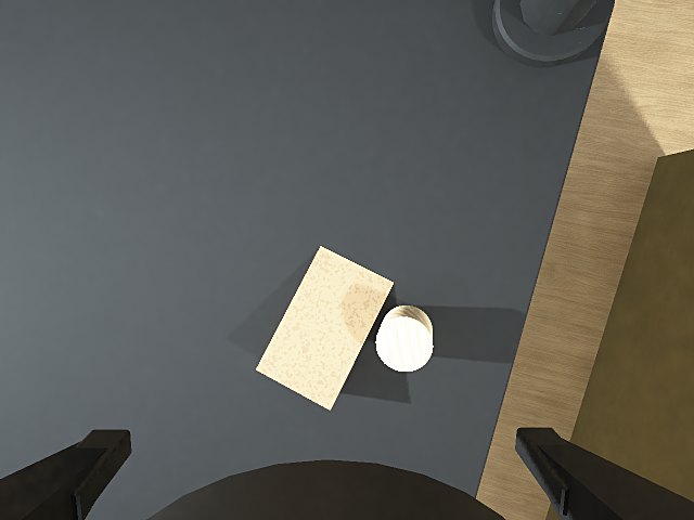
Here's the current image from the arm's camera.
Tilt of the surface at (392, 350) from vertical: 90 degrees
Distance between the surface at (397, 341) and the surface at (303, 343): 3.7 in
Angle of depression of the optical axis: 77 degrees
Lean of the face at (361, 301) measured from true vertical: 73 degrees
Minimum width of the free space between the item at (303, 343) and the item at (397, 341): 0.3 in
